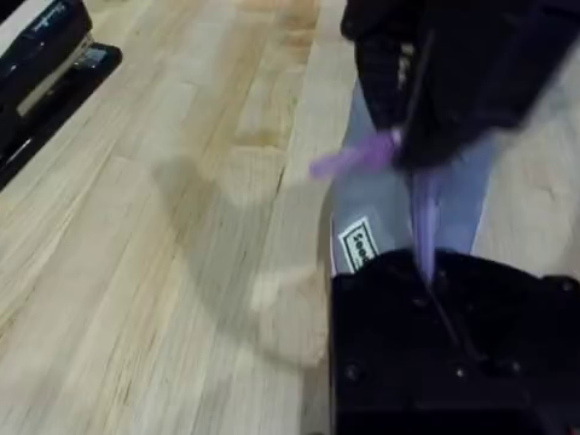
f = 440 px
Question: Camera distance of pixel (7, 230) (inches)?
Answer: 12.4in

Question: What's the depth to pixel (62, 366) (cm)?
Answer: 25.6cm

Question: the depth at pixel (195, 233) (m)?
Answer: 0.311m

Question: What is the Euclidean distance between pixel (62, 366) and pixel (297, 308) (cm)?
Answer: 13.7cm

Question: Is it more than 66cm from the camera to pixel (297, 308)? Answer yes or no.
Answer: no

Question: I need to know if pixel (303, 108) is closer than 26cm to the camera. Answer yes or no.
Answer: no

